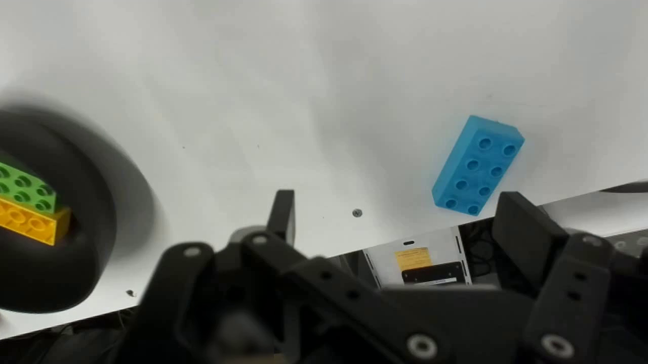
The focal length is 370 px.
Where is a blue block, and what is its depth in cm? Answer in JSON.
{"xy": [489, 143], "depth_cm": 23.3}
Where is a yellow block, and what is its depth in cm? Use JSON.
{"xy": [41, 226], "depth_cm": 30.3}
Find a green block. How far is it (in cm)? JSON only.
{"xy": [26, 190], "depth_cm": 28.8}
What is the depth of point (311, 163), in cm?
27.6
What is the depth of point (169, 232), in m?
0.328
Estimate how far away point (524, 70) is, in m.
0.227
